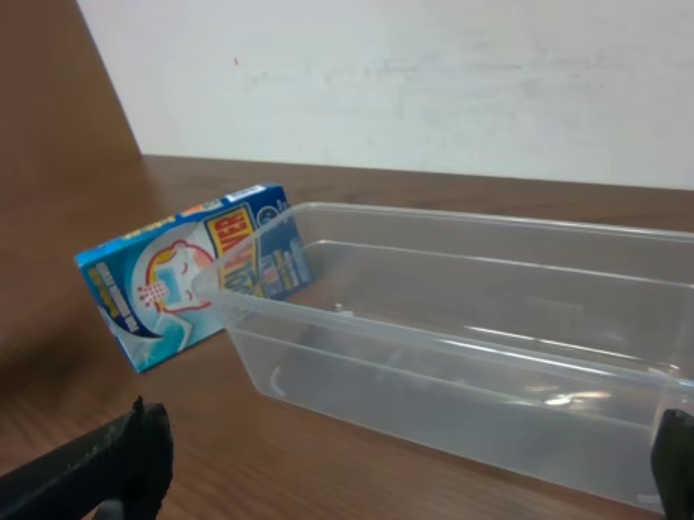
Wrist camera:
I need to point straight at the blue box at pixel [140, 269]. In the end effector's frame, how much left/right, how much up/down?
Left by 212 millimetres and down by 85 millimetres.

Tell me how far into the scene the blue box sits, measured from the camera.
375 millimetres.

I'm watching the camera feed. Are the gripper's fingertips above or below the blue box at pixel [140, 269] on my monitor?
Below.

